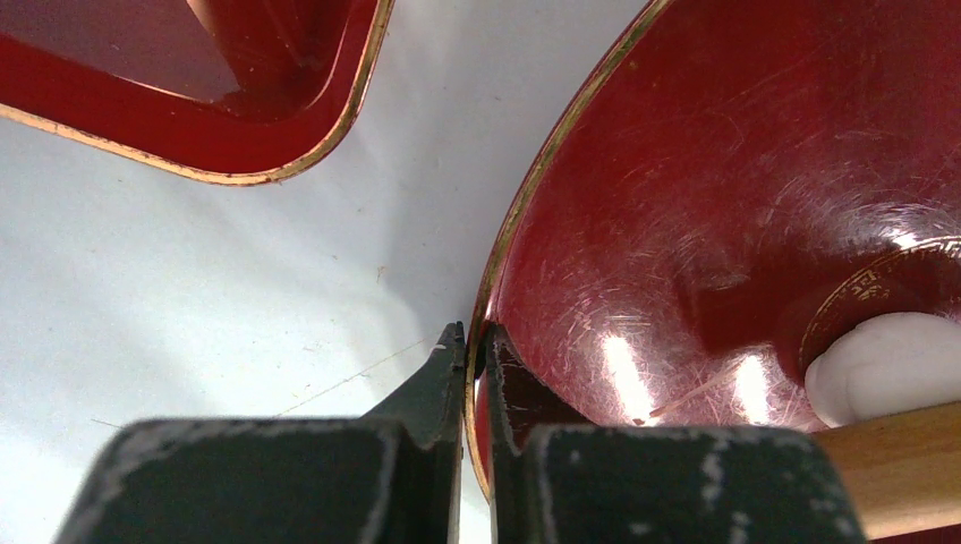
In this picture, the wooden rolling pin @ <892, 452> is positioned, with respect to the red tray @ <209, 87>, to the right.
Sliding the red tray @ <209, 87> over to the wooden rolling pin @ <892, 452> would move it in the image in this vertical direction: down.
